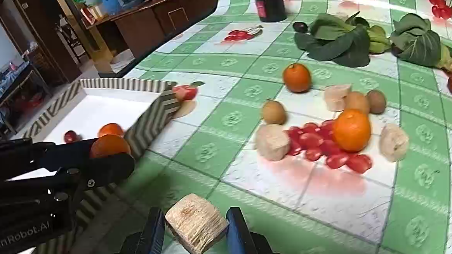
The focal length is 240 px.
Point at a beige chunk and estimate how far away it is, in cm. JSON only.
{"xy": [193, 220], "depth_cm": 11.2}
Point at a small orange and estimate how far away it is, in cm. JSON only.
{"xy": [107, 145], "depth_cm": 16.7}
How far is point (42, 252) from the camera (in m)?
0.17
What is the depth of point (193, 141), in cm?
24.3
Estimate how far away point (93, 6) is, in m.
1.56
